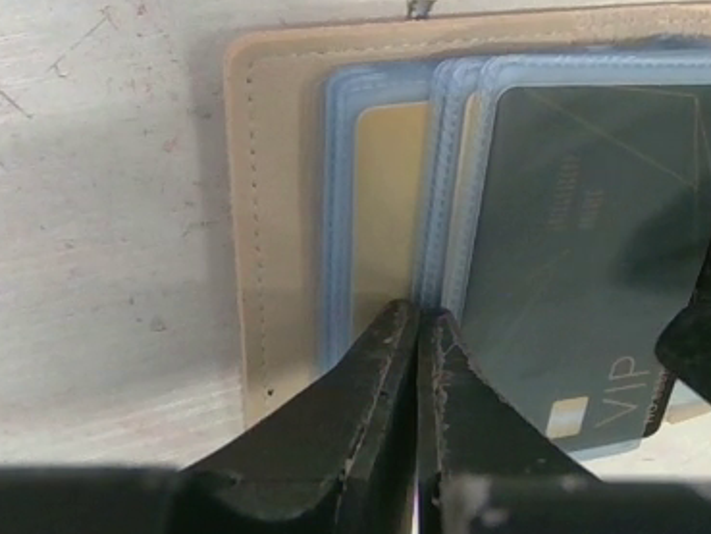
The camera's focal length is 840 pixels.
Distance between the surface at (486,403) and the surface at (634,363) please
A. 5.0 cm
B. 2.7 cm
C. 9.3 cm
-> C
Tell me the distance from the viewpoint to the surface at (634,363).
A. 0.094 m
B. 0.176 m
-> B
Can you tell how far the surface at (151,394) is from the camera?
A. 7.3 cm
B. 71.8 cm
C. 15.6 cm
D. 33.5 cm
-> C
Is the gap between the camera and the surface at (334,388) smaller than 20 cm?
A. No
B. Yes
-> B
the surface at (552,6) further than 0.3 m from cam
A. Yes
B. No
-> B
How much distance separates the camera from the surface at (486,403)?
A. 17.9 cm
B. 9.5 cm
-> B
